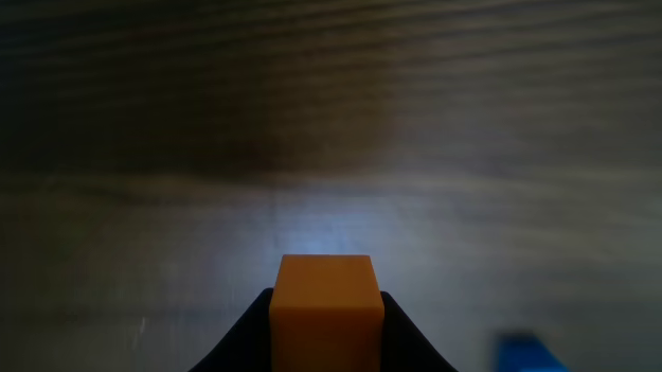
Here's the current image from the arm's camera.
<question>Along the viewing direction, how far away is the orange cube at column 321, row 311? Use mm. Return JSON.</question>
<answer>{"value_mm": 77}</answer>
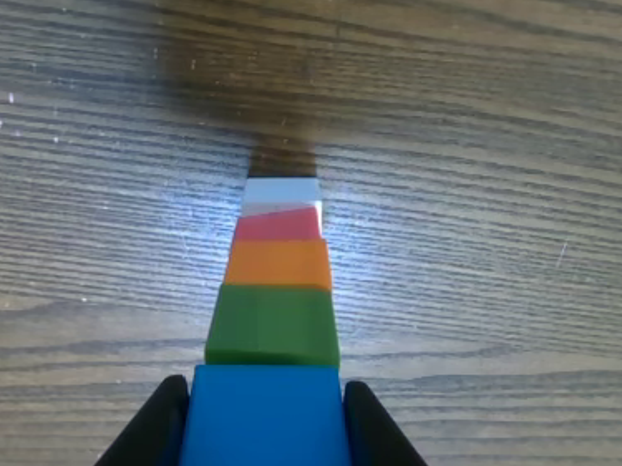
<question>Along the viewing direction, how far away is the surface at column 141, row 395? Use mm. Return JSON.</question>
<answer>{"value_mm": 230}</answer>
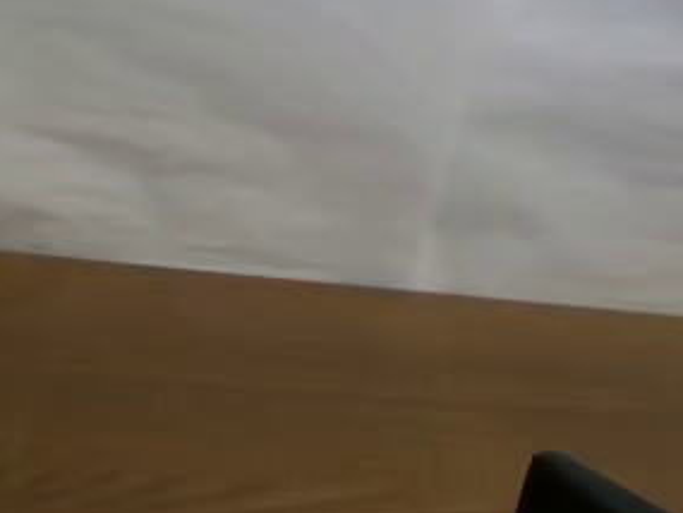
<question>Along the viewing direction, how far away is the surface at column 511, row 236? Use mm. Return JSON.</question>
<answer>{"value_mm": 734}</answer>
